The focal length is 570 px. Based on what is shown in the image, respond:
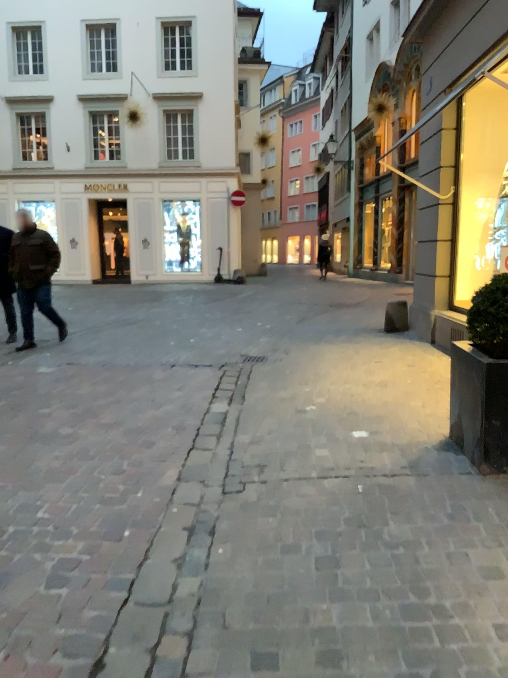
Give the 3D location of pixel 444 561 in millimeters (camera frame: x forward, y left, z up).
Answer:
(2174, -736, -882)

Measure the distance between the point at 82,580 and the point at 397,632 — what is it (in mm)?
1138

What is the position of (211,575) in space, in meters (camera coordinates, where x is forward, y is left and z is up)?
(2.16, 0.16, -0.93)

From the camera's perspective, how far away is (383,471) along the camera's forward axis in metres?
3.00

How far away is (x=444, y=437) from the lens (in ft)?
11.3

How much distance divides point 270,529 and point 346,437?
1206 mm

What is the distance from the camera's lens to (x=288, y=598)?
2.00 meters

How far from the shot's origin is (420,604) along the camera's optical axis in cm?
194

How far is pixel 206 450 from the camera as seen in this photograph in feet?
11.2

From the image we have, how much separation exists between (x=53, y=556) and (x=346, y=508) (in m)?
1.28

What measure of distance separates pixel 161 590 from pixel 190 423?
185 cm

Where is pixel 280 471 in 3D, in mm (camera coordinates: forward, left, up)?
(3074, -150, -759)

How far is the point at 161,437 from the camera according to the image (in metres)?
3.63

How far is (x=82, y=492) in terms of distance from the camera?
283 centimetres

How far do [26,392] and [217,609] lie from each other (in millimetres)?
3253

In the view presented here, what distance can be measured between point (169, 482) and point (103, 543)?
646 mm

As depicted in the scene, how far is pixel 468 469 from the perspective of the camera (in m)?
2.95

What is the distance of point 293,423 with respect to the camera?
384 cm
